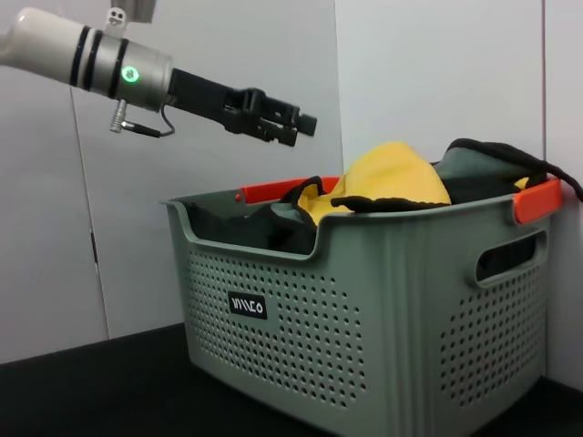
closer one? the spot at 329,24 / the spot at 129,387 The spot at 129,387
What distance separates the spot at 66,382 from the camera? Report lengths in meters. 0.627 m
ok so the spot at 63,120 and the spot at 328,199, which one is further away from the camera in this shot The spot at 63,120
